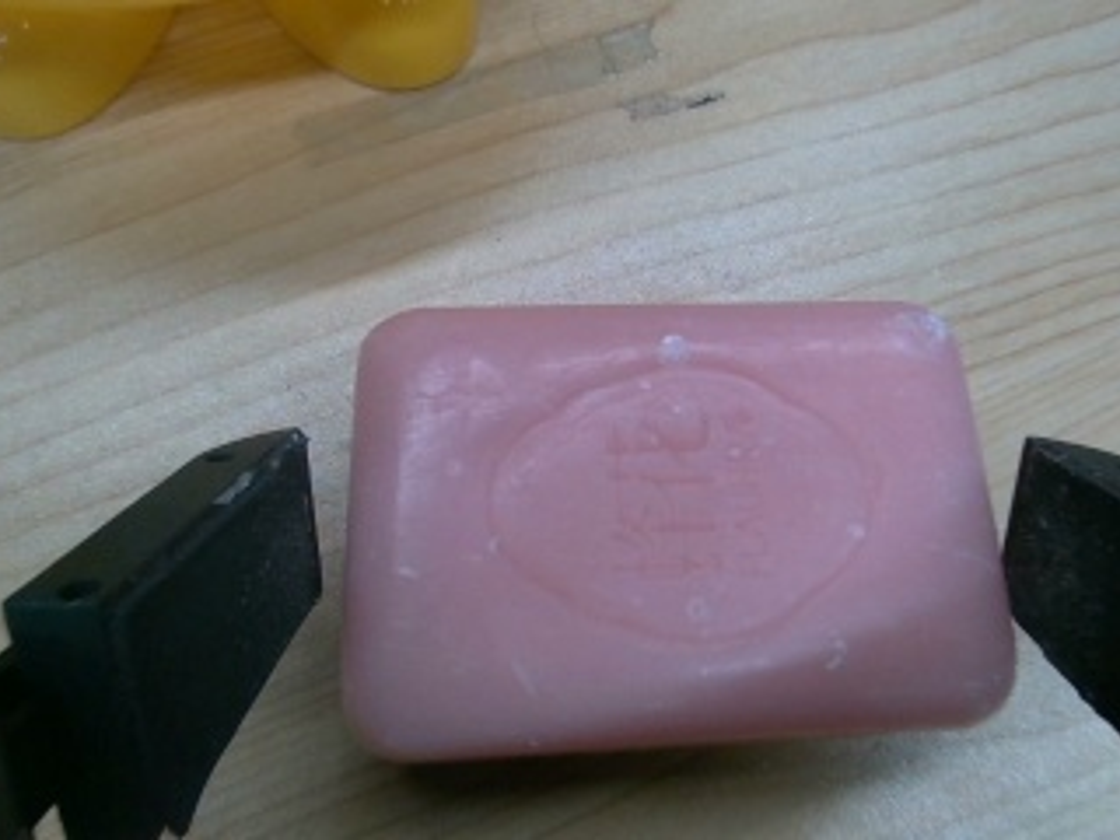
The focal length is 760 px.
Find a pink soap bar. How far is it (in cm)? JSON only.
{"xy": [677, 537], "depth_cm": 8.5}
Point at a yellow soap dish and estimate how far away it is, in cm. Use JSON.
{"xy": [33, 61], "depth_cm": 11.5}
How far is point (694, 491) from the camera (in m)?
0.086
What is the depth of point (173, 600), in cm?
6.3
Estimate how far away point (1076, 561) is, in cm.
7.8
